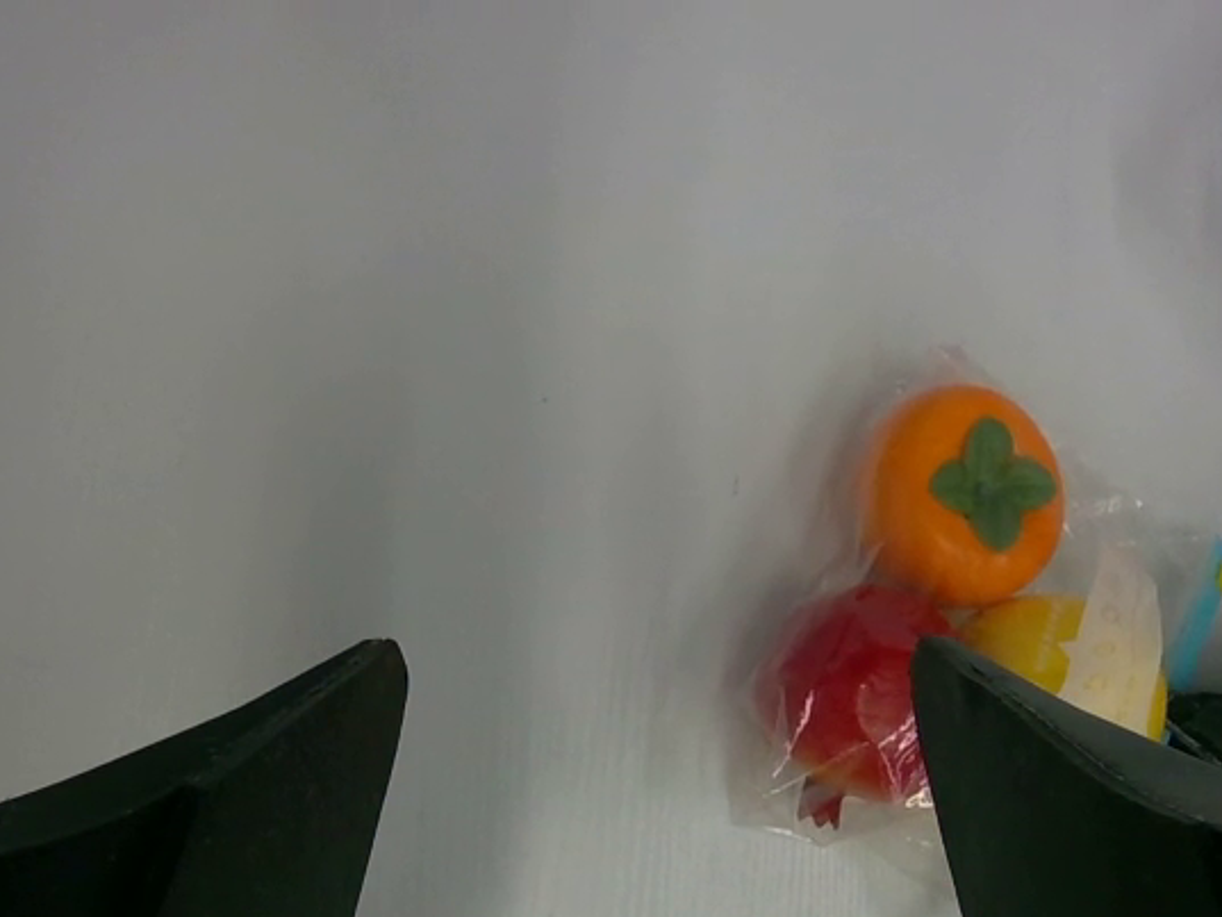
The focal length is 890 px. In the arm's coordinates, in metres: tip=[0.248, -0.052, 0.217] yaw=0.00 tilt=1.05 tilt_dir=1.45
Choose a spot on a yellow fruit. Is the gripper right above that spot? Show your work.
Yellow fruit: pixel (1025, 631)
Going straight down, the gripper lands at: (551, 683)
Gap right in the image ≈ 0.160 m
Gap up in the image ≈ 0.018 m
Image right, in the arm's axes = (cos(yaw), sin(yaw)) = (cos(0.00), sin(0.00)) = (1.000, 0.000)
Image up, in the arm's axes = (-sin(yaw), cos(yaw)) = (0.000, 1.000)
Move = gap right * image right + gap up * image up = 0.160 * (1.000, 0.000) + 0.018 * (0.000, 1.000) = (0.160, 0.018) m
Goal = tip + move = (0.248, -0.052) + (0.160, 0.018) = (0.408, -0.034) m
Length of the move = sqrt(0.160^2 + 0.018^2) = 0.161 m
Lined up (within 0.02 m)? 0.161 >= 0.02, so no
